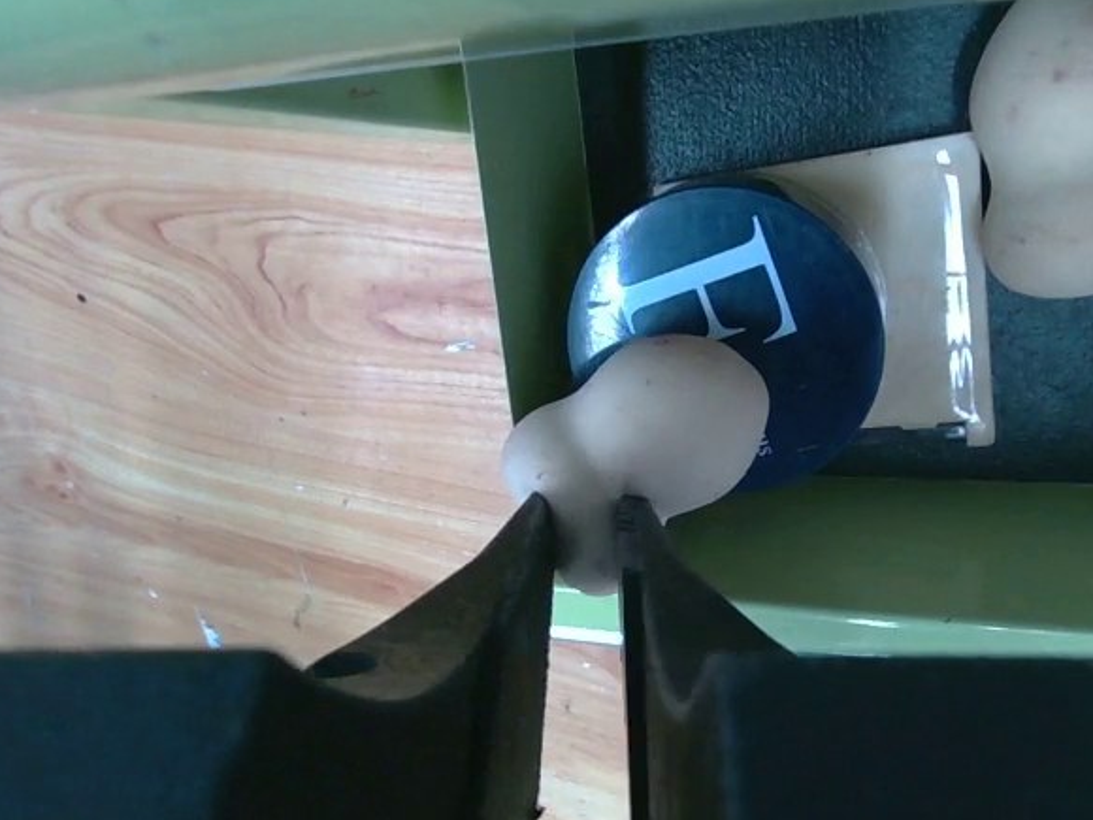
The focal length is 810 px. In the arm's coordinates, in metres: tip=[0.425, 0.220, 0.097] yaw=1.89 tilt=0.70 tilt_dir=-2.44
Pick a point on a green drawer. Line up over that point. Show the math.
Green drawer: pixel (963, 545)
Going straight down, the gripper lands at: (591, 514)
Offset right in the picture ≈ 0.069 m
Offset up in the picture ≈ -0.012 m
Picture right, in the arm's axes = (cos(yaw), sin(yaw)) = (cos(1.89), sin(1.89)) = (-0.314, 0.949)
Picture up, in the arm's axes = (-sin(yaw), cos(yaw)) = (-0.949, -0.314)
Move = offset right × picture right + offset up × picture up = 0.069 × (-0.314, 0.949) + (-0.012) × (-0.949, -0.314) = (-0.010, 0.069) m
Target = tip + move = (0.425, 0.220) + (-0.010, 0.069) = (0.415, 0.289) m
Length of the move = √((-0.010)² + 0.069²) = 0.070 m
Lined up before moving (within 0.02 m)? 0.070 ≥ 0.02, so no
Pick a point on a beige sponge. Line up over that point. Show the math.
Beige sponge: pixel (662, 432)
Going straight down, the gripper lands at: (591, 514)
Offset right in the picture ≈ 0.014 m
Offset up in the picture ≈ 0.016 m
Picture right, in the arm's axes = (cos(yaw), sin(yaw)) = (cos(1.89), sin(1.89)) = (-0.314, 0.949)
Picture up, in the arm's axes = (-sin(yaw), cos(yaw)) = (-0.949, -0.314)
Move = offset right × picture right + offset up × picture up = 0.014 × (-0.314, 0.949) + 0.016 × (-0.949, -0.314) = (-0.020, 0.008) m
Target = tip + move = (0.425, 0.220) + (-0.020, 0.008) = (0.405, 0.228) m
Length of the move = √((-0.020)² + 0.008²) = 0.022 m
Lined up before moving (within 0.02 m)? 0.022 ≥ 0.02, so no
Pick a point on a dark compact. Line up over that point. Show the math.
Dark compact: pixel (739, 319)
Going straight down, the gripper lands at: (591, 514)
Offset right in the picture ≈ 0.023 m
Offset up in the picture ≈ 0.034 m
Picture right, in the arm's axes = (cos(yaw), sin(yaw)) = (cos(1.89), sin(1.89)) = (-0.314, 0.949)
Picture up, in the arm's axes = (-sin(yaw), cos(yaw)) = (-0.949, -0.314)
Move = offset right × picture right + offset up × picture up = 0.023 × (-0.314, 0.949) + 0.034 × (-0.949, -0.314) = (-0.039, 0.011) m
Target = tip + move = (0.425, 0.220) + (-0.039, 0.011) = (0.386, 0.231) m
Length of the move = √((-0.039)² + 0.011²) = 0.041 m
Lined up before moving (within 0.02 m)? 0.041 ≥ 0.02, so no
